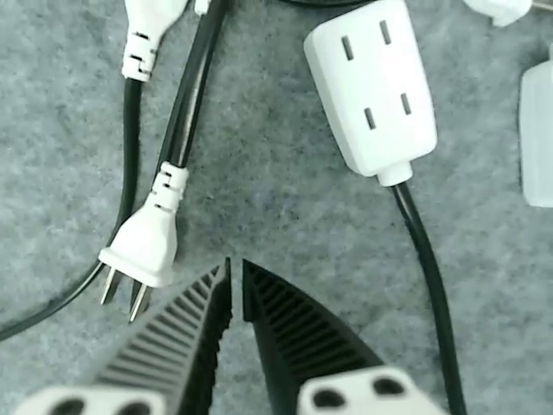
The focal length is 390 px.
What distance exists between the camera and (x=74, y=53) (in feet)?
0.375

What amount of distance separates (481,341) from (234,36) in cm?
12.5

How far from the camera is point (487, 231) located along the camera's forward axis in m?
0.124

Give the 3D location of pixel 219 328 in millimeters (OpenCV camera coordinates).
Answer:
(-12, 32, 102)

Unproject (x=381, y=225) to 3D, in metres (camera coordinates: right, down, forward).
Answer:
(0.036, 0.007, 0.123)

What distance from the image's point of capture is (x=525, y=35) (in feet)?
0.366

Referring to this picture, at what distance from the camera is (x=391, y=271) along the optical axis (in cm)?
12.5

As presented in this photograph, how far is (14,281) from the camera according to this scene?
12.3cm

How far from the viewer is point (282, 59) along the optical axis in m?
0.114

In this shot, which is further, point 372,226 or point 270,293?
point 372,226

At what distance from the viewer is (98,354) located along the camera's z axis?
0.408ft

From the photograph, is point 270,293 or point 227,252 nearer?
point 270,293

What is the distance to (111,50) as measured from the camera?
0.114 metres

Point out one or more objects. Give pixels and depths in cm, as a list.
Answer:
- white socket (372, 86): 10.6 cm

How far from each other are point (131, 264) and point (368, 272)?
2.81 inches

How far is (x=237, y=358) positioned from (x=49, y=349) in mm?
59

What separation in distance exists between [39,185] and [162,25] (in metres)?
0.060
